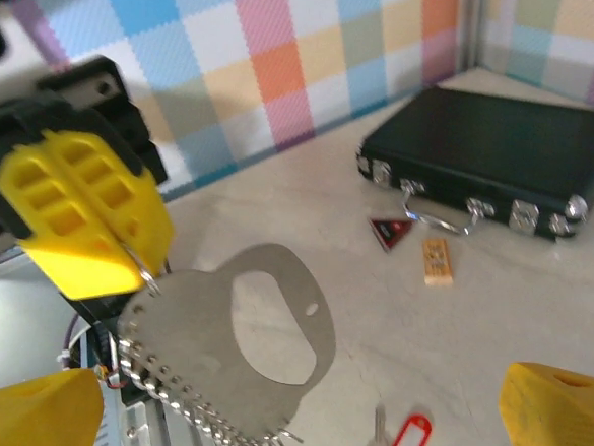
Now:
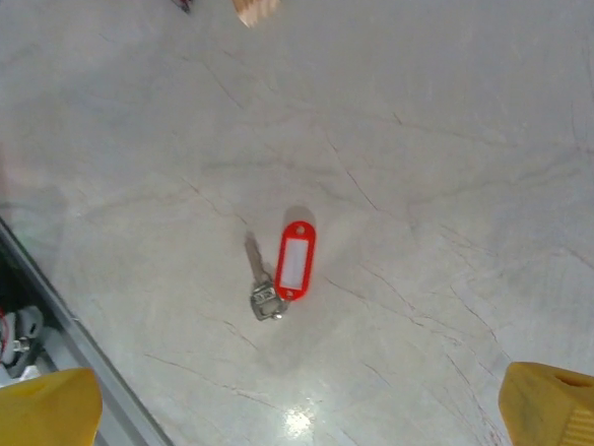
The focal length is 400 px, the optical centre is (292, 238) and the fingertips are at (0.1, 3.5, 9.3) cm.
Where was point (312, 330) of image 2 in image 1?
out of view
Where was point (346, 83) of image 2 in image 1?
[482, 351]
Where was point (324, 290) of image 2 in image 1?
out of view
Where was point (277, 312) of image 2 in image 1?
out of view
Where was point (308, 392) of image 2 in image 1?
out of view
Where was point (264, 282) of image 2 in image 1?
[381, 443]
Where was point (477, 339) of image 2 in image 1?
out of view
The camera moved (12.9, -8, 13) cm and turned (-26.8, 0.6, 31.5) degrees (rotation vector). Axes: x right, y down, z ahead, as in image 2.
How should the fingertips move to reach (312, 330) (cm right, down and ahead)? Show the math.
Match in image 1: out of view, so can't triangulate
Estimated depth ≈ 23.4 cm
Right of the camera = (x - centre x) × depth / focal length = (312 - 292) × 23.4 / 400 = 1.2 cm
Down from the camera = (y - centre y) × depth / focal length = (330 - 238) × 23.4 / 400 = 5.4 cm
Offset = (right, down, depth) - fingertips = (1.2, 5.4, 23.4) - (0.1, 3.5, 9.3) = (1.1, 1.9, 14.1) cm
Would closing now pinch that exact spot? no
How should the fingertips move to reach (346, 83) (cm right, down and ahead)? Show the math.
Match in image 1: (482, 351)
Lens distortion: small
Corrected for the turn = (482, 351) rotated by (26.8, -0.6, -31.5) degrees = (464, 50)
Parallax in x = 464 - 346 = 118 px
Pixels from centre = 464 - 292 = 172 px
Depth = (focal length × move right - pixels from centre × move ahead) / parallax = (400 × 12.9 - 172 × 13) / 118 = (5160 - 2236) / 118 = 2924 / 118 = 24.8 cm
Right of the camera = (x - centre x) × depth / focal length = (346 - 292) × 24.8 / 400 = 3.3 cm
Down from the camera = (y - centre y) × depth / focal length = (83 - 238) × 24.8 / 400 = -9.6 cm
Offset = (right, down, depth) - fingertips = (3.3, -9.6, 24.8) - (0.1, 3.5, 9.3) = (3.2, -13.1, 15.5) cm
Would closing now pinch that exact spot? no
